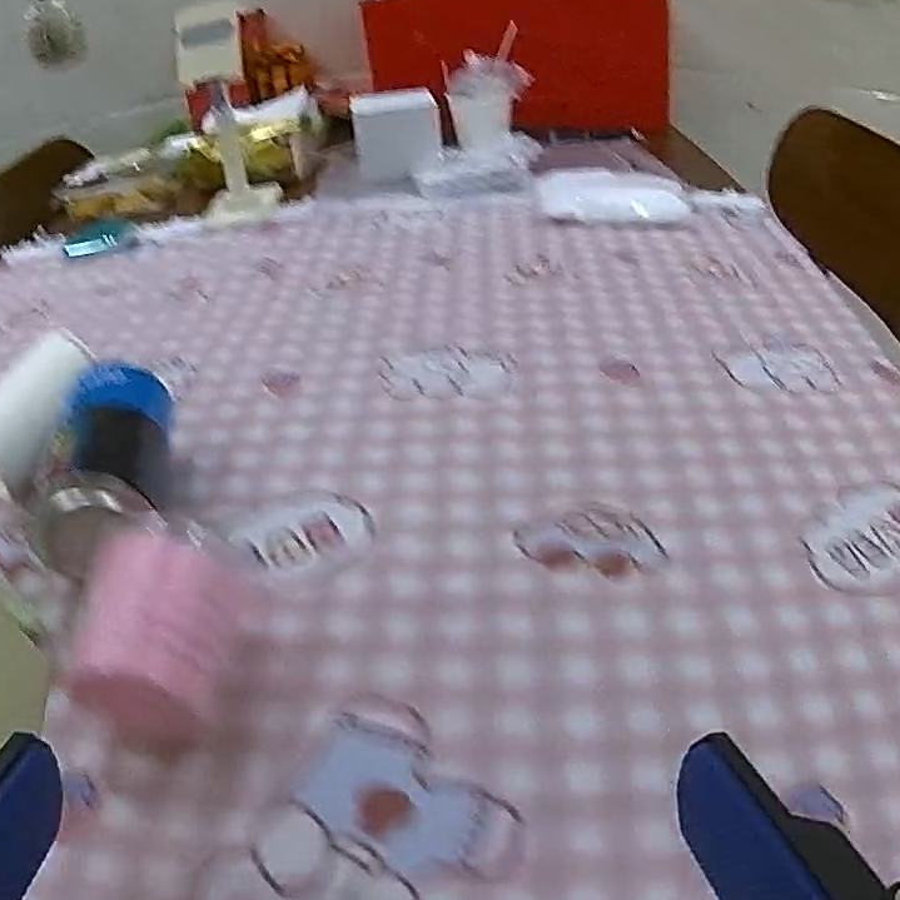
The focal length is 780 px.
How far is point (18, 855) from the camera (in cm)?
9.4
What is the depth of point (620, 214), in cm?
62.7
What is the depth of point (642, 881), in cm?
22.3
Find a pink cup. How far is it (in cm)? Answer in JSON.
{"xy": [164, 610], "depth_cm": 27.3}
